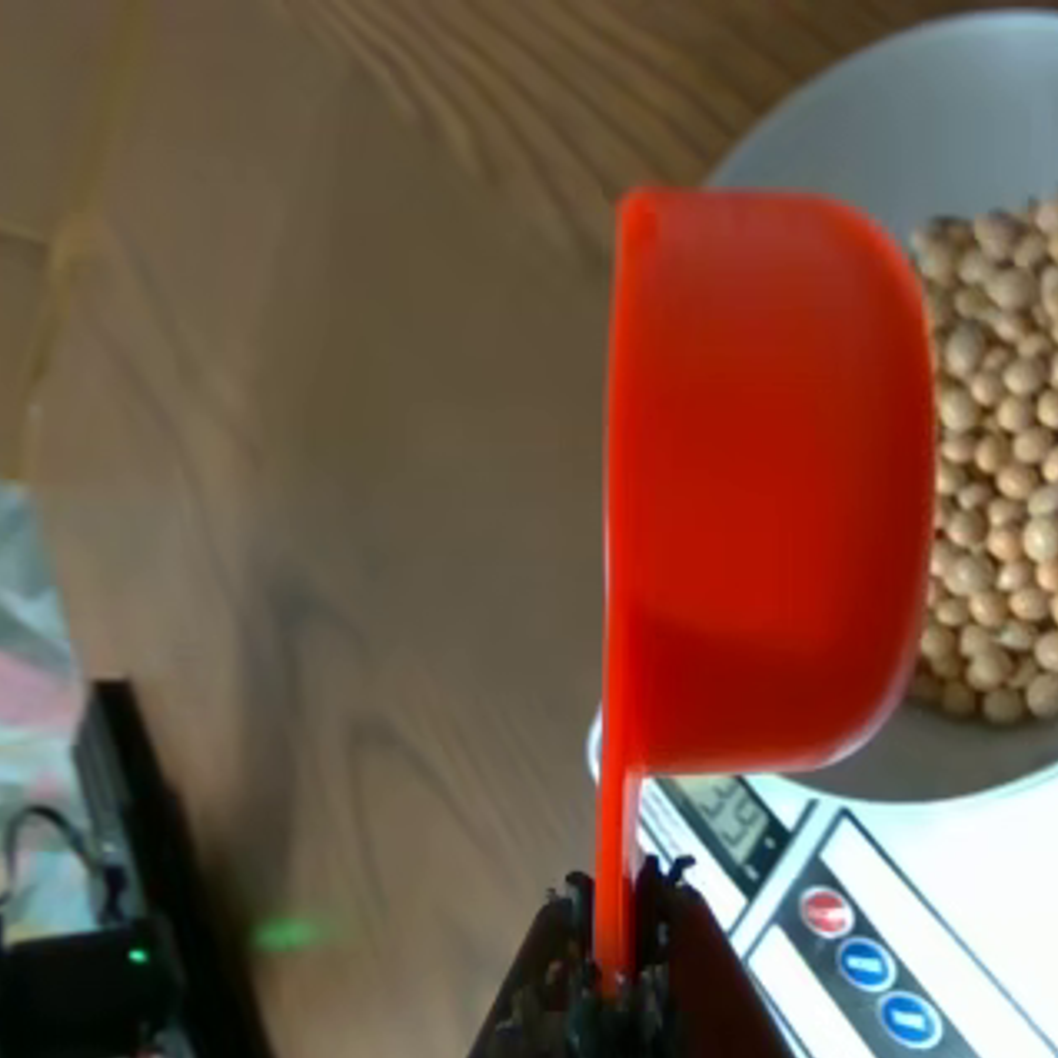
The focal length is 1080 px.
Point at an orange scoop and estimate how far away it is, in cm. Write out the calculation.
Pixel: (770, 533)
Edge pixels: (607, 588), (919, 597)
Apparent size = sqrt((919 - 607)**2 + (597 - 588)**2) = 312 px
Physical size ~ 2.7 cm
Distance from the camera = focal length * physical size / apparent size = 1080 * 2.7 / 312 = 9.3 cm
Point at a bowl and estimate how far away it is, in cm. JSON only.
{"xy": [996, 104], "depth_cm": 16.8}
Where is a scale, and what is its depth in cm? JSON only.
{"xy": [996, 943], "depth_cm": 21.0}
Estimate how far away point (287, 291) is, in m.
0.52
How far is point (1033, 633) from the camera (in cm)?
18.2
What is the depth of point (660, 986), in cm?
7.8
